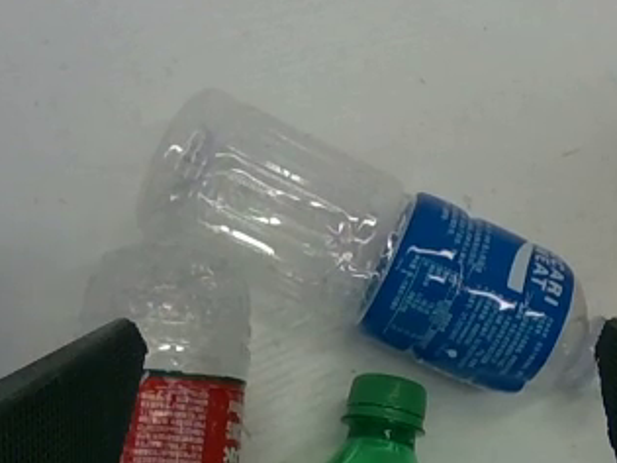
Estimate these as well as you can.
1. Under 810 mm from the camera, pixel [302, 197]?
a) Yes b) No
a
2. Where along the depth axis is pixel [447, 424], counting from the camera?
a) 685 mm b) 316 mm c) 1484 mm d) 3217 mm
b
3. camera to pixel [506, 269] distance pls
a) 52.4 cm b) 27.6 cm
b
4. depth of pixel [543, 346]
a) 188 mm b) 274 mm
b
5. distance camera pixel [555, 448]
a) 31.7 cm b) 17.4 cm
a
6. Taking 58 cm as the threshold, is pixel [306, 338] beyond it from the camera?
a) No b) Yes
a
